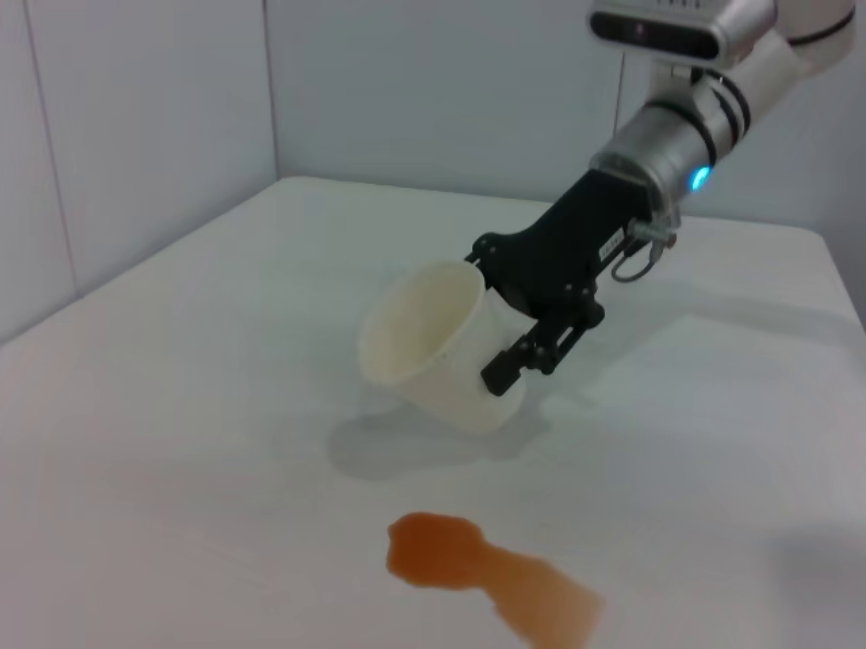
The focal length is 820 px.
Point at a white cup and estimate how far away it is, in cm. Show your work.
Location: (428, 341)
Opposite edges: (403, 281), (471, 431)
Size in pixels = sqrt((471 - 403)**2 + (431 - 281)**2) = 165 px
Physical size ~ 9.3 cm
Distance from the camera = focal length * physical size / size in pixels = 820 * 9.3 / 165 = 46.2 cm
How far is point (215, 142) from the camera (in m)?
0.825
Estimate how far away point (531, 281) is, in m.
0.433
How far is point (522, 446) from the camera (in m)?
0.484
